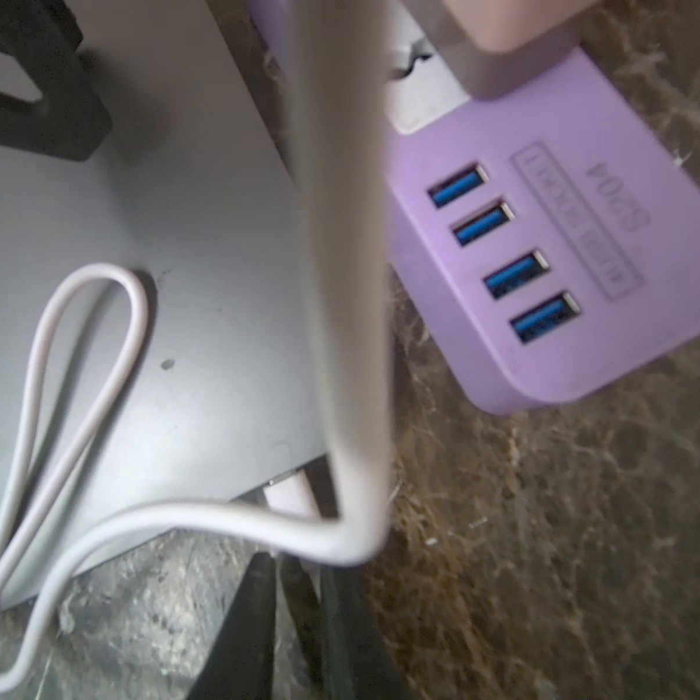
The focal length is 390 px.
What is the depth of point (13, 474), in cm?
10.6
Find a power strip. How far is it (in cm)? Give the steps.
Location: (567, 258)
Edge pixels: (485, 101), (633, 369)
Size in the image = sqrt((633 - 485)^2 + (369 - 101)^2) = 306 px
Physical size: about 5.9 cm
Distance = focal length * physical size / size in the image = 390 * 5.9 / 306 = 7.5 cm
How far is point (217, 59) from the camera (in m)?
0.122
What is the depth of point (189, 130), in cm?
11.9
